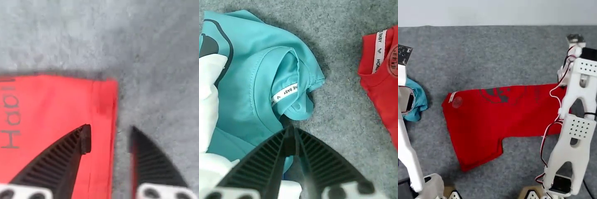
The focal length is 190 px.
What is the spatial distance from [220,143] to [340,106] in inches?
5.78

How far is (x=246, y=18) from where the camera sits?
0.242m

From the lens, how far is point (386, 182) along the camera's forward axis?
0.764 ft

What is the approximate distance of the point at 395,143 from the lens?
0.735 feet

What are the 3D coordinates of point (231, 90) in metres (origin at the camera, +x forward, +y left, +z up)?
(0.206, 0.072, 0.010)

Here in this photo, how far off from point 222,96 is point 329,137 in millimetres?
140

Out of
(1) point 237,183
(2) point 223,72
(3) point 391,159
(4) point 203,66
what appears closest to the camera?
(1) point 237,183

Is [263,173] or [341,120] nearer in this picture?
[263,173]

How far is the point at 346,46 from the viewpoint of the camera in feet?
0.776

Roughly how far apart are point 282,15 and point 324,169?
0.223 metres

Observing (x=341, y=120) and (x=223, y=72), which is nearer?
(x=223, y=72)

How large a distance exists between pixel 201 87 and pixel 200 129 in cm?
3.7

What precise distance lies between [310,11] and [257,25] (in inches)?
2.84

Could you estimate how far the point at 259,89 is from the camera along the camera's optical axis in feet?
0.702

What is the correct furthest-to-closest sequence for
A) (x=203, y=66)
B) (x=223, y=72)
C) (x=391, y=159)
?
(x=391, y=159) > (x=223, y=72) > (x=203, y=66)

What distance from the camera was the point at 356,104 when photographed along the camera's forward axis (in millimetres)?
237

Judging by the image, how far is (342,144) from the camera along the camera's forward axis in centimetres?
24.3

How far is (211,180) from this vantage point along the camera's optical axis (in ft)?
0.516

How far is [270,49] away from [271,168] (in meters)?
0.154

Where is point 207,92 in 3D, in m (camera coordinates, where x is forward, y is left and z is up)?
(0.166, 0.079, 0.006)

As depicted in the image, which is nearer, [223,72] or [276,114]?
[223,72]

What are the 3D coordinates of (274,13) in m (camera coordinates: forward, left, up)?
(0.256, 0.032, 0.116)

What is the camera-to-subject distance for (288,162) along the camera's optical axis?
22.4 cm
